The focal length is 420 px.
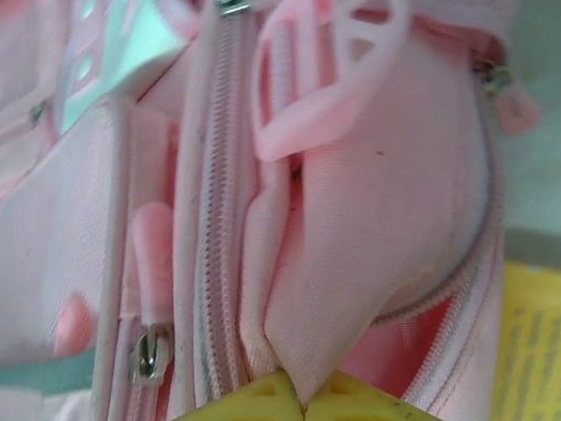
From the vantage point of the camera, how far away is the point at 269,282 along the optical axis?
9.0cm

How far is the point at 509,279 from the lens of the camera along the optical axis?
7.06 inches

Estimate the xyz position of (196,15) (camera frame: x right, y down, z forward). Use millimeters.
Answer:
(-29, -68, 152)

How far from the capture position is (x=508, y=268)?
0.572 ft

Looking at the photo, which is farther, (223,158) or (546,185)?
(546,185)

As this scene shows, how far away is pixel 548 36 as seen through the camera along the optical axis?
0.18m

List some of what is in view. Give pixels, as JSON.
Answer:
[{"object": "pink plastic ring", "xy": [329, 57]}]

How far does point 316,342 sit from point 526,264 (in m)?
0.14

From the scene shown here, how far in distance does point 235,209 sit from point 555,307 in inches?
6.07

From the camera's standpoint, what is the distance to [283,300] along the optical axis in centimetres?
8.6

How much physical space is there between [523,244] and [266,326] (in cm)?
14.5

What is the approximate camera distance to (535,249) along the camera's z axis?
0.582ft

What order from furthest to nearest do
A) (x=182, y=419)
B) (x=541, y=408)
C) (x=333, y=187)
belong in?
(x=541, y=408) → (x=333, y=187) → (x=182, y=419)

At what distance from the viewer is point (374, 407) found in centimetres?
6.9

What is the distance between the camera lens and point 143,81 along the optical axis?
0.572 ft

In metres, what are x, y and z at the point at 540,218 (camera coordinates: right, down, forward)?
(0.114, 0.003, 0.177)

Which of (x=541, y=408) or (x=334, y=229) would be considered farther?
(x=541, y=408)

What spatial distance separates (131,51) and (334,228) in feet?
0.43
